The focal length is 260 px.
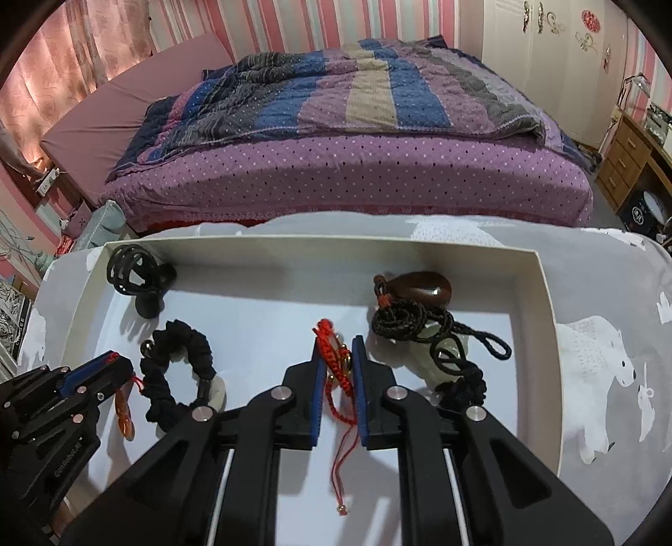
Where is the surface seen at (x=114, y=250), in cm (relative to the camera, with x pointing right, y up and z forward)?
(-19.1, 2.2, 16.0)

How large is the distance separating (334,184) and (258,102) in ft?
1.897

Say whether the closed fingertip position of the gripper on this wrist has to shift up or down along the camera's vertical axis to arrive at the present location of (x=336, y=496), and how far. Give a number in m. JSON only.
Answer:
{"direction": "down", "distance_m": 0.074}

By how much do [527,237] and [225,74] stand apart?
1776 mm

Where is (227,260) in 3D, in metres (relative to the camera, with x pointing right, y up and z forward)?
(-0.070, 0.010, 0.154)

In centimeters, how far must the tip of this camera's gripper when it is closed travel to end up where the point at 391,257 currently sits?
5.4

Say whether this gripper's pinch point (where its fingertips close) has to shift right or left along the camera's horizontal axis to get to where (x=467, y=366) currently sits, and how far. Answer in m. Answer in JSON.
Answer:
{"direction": "right", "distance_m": 0.059}

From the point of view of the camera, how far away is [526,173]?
0.600 metres

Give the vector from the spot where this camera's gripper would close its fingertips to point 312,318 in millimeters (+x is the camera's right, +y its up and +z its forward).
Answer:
(-15, 12, 17)

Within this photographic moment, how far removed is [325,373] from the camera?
0.306 feet

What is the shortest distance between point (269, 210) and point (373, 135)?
17.27 inches

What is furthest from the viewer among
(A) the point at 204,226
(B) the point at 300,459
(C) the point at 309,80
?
(C) the point at 309,80

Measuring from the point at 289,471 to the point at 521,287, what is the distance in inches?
6.45

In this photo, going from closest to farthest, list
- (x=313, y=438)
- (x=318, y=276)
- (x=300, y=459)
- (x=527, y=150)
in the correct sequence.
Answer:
(x=313, y=438), (x=300, y=459), (x=318, y=276), (x=527, y=150)

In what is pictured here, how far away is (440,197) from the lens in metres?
0.740

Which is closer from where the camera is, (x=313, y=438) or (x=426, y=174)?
(x=313, y=438)

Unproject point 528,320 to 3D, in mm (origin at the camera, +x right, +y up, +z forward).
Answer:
(108, -25, 115)

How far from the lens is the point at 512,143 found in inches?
24.18

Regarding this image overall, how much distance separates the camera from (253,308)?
154 mm

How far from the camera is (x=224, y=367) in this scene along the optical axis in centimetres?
13.6

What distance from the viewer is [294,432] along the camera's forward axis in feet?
0.200

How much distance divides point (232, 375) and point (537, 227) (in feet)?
0.813

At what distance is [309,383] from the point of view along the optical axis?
0.082 m

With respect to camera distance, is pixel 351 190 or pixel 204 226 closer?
pixel 204 226

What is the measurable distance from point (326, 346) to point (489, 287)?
10.2 cm

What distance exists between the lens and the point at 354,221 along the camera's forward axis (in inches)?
7.27

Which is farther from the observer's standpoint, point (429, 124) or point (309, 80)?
point (309, 80)
